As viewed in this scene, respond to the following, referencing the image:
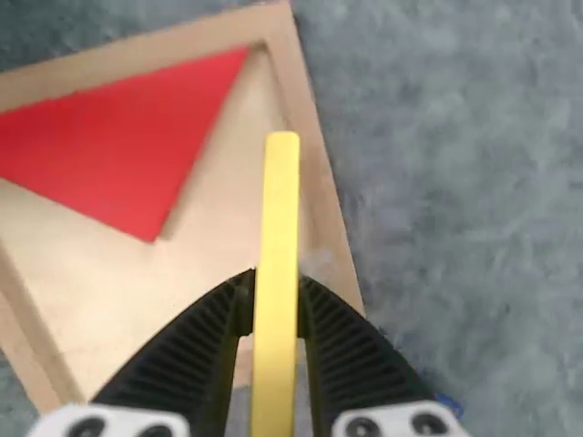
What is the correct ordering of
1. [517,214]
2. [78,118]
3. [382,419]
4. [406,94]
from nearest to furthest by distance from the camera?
[382,419], [78,118], [406,94], [517,214]

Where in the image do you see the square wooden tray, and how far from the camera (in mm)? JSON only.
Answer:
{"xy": [314, 172], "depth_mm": 136}

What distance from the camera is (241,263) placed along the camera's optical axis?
146 mm

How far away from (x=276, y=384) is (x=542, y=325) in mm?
143

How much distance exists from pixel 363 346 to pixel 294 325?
18 mm

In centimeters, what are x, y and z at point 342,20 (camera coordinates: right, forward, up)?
(1.4, 13.3, 6.4)

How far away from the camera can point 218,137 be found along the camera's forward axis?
13.3cm

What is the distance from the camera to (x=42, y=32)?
11.9 cm

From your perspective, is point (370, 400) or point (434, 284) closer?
point (370, 400)

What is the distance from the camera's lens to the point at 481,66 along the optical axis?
0.146 metres

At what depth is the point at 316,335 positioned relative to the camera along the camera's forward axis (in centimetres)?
9.8

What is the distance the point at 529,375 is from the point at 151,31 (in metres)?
0.210

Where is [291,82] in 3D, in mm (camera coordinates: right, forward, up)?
(-3, 127, 42)

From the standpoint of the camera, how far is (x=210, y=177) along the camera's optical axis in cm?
13.6

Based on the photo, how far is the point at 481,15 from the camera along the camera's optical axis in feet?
0.463

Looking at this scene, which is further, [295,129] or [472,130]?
[472,130]

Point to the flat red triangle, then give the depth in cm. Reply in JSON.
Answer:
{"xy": [128, 151], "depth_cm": 12.2}

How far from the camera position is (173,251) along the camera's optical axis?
0.462 feet

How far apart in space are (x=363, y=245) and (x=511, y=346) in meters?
0.089
